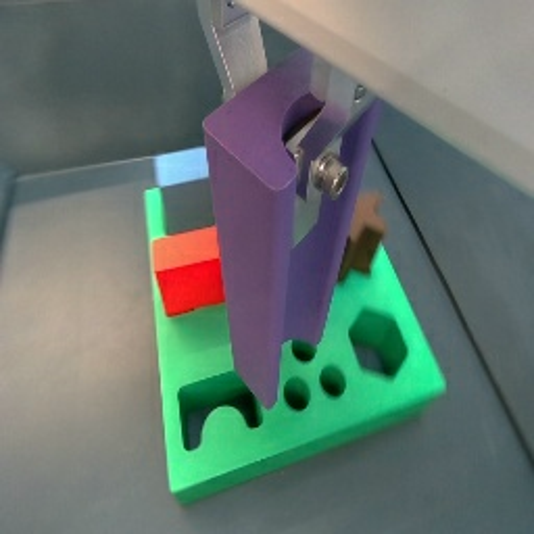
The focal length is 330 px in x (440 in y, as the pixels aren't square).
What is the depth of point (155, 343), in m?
0.329
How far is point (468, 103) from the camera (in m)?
0.062
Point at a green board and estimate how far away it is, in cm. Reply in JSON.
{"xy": [236, 437], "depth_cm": 24.6}
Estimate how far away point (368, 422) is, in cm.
26.4
